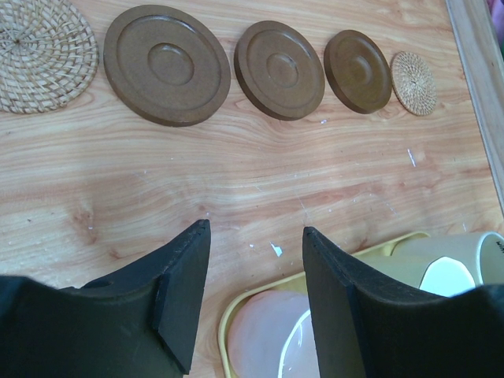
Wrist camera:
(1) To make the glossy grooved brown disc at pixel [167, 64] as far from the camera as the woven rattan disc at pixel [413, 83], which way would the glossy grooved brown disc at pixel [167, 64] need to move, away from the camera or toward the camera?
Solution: away from the camera
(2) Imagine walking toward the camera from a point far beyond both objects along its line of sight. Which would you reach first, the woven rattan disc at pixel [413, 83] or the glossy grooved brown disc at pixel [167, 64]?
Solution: the woven rattan disc
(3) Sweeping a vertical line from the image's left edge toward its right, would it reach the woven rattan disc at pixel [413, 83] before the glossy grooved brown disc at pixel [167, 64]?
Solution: no
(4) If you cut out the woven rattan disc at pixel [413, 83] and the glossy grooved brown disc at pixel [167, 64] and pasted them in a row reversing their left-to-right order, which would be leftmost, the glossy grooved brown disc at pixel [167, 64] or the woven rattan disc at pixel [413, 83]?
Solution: the woven rattan disc
